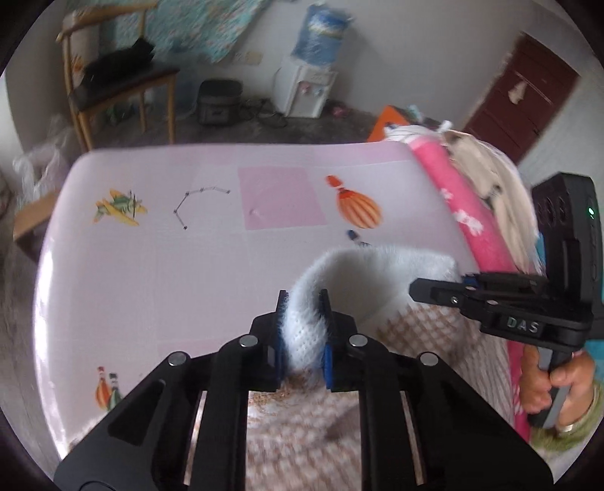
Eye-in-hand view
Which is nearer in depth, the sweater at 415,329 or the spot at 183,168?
The sweater at 415,329.
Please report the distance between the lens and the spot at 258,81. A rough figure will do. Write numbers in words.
Forty-eight inches.
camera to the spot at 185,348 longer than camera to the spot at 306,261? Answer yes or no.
No.
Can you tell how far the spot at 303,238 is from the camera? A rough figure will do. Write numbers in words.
Ten inches.
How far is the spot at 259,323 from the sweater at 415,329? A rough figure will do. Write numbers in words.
Five inches.
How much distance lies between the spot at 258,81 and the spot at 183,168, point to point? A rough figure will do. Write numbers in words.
Fifty-three inches.
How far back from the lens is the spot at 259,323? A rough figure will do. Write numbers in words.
Four inches.
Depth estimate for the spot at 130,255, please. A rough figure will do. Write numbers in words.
Seven inches.
